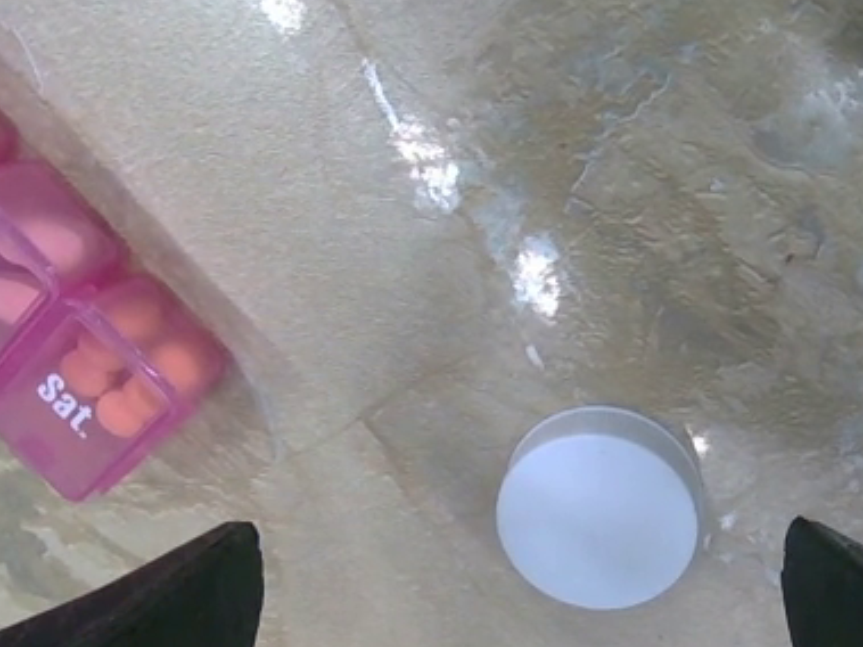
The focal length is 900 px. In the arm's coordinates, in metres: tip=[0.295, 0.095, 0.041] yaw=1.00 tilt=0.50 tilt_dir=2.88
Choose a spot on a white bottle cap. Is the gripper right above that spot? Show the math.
White bottle cap: pixel (602, 509)
Spot straight below the gripper: (539, 483)
Offset right in the picture ≈ 0.012 m
Offset up in the picture ≈ -0.003 m
Picture right, in the arm's axes = (cos(yaw), sin(yaw)) = (cos(1.00), sin(1.00)) = (0.540, 0.841)
Picture up, in the arm's axes = (-sin(yaw), cos(yaw)) = (-0.841, 0.540)
Move = offset right · picture right + offset up · picture up = 0.012 · (0.540, 0.841) + (-0.003) · (-0.841, 0.540) = (0.009, 0.008) m
Target = tip + move = (0.295, 0.095) + (0.009, 0.008) = (0.304, 0.103) m
Distance to move = √(0.009² + 0.008²) = 0.012 m
Lined up (within 0.02 m)? 0.012 < 0.02, so yes
